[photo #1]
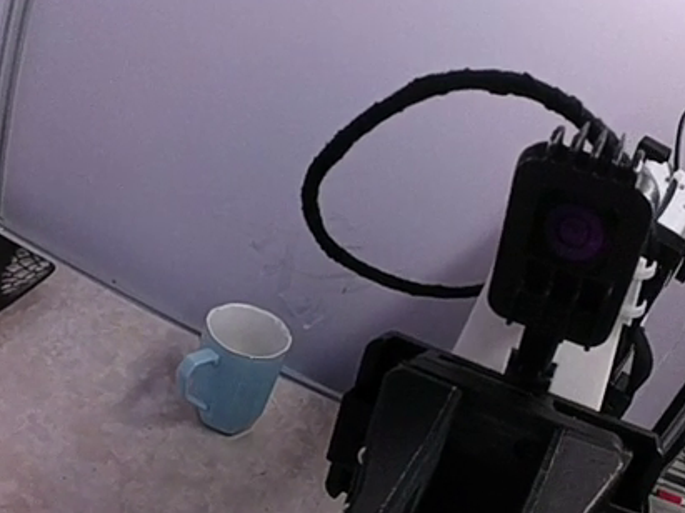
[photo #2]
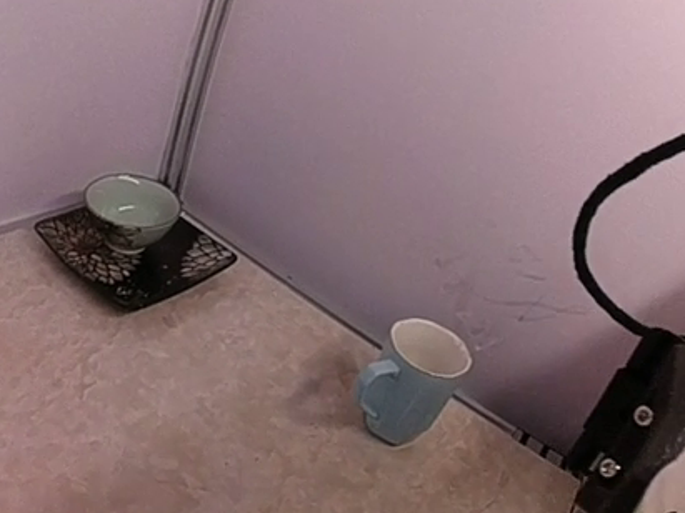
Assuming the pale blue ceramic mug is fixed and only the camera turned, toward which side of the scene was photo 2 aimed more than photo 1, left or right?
left
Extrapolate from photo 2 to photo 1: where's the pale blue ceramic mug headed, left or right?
left
